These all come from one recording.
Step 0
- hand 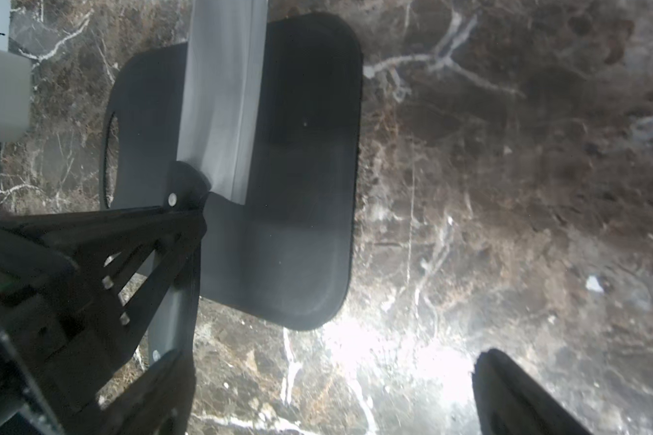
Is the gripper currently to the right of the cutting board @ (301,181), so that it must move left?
yes
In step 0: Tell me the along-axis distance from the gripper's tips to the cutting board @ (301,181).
13.1 centimeters
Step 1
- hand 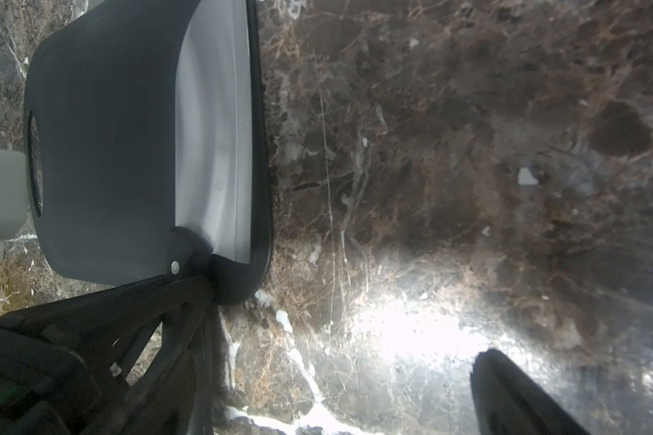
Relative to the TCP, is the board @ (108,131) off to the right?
no
